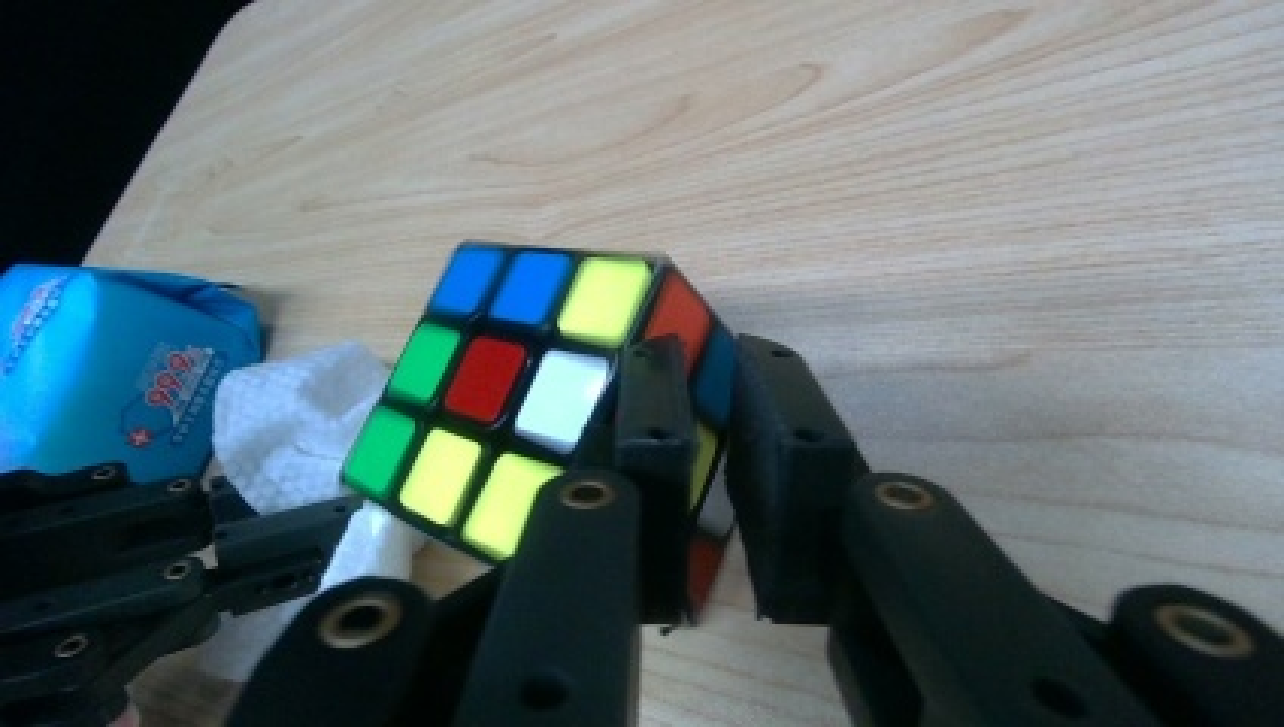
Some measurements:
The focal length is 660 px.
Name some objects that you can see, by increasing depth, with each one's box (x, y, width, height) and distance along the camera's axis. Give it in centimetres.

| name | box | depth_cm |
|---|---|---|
| rubik's cube | [342, 242, 391, 321] | 12.6 |
| white tissue | [200, 342, 224, 340] | 16.6 |
| blue tissue packet | [0, 264, 263, 218] | 23.4 |

